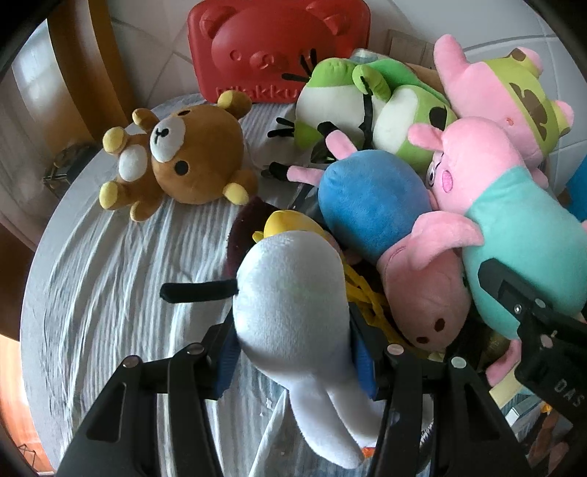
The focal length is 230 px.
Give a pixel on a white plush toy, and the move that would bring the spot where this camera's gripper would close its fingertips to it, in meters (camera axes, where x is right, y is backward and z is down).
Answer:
(293, 293), offset (0.001, 0.050, -0.019)

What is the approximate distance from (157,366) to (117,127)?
0.830 feet

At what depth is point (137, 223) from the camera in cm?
23.9

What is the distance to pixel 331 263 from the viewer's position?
91 mm

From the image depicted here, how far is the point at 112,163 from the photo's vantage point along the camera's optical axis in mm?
301

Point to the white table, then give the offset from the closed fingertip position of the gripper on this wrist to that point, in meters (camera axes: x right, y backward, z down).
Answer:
(109, 275), offset (-0.220, -0.075, -0.003)

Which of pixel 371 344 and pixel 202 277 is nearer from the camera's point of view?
pixel 371 344

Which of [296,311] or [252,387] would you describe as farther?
[252,387]

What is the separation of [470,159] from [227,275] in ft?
0.73

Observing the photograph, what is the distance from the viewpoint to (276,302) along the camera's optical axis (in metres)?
0.08

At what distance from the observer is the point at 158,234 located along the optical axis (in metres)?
0.23

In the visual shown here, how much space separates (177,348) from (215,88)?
1.304 feet

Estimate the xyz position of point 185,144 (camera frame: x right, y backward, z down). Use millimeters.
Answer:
(-103, -182, -101)

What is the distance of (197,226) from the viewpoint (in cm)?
23.6

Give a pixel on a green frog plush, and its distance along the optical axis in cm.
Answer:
[367, 106], 21.1 cm

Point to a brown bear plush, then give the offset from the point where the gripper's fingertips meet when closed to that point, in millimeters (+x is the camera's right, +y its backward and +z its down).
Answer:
(176, 157), offset (-112, -53, -123)

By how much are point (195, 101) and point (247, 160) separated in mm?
300

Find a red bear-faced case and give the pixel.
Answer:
[275, 44]

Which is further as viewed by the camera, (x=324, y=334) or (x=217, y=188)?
(x=217, y=188)

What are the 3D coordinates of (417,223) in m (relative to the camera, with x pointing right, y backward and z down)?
(0.079, -0.128, -0.017)

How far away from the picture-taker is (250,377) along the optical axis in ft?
0.56

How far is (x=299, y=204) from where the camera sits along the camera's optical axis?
8.83 inches
